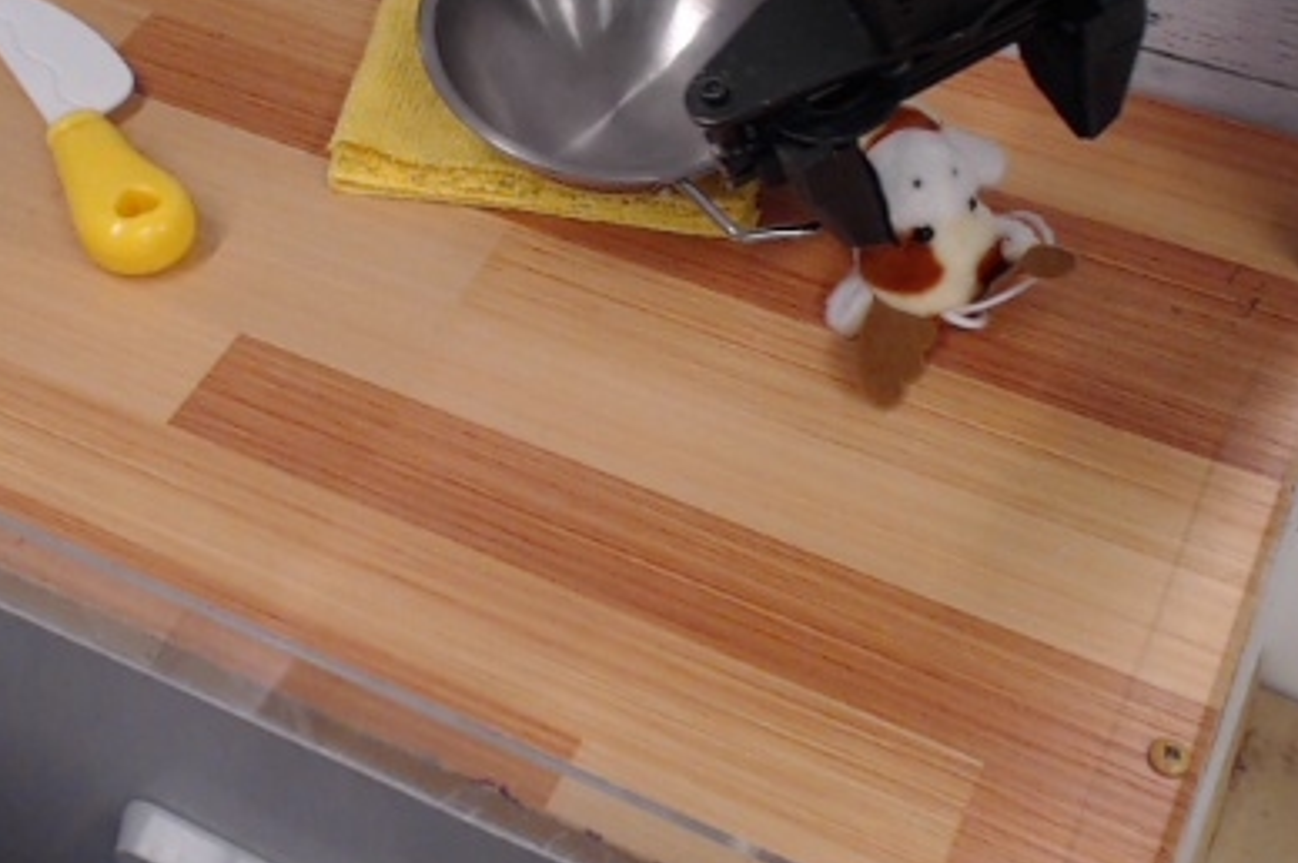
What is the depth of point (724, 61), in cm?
40.0
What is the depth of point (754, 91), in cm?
39.4
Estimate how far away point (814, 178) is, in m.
0.407
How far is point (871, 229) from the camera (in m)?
0.435
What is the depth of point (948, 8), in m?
0.384
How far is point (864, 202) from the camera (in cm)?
42.3
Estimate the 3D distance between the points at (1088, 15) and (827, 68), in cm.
5.5
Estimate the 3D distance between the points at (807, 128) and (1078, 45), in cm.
5.8
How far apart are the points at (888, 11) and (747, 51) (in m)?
0.033
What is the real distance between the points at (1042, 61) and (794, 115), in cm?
7.5
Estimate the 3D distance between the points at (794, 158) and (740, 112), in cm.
1.7
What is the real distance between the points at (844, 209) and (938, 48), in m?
0.046
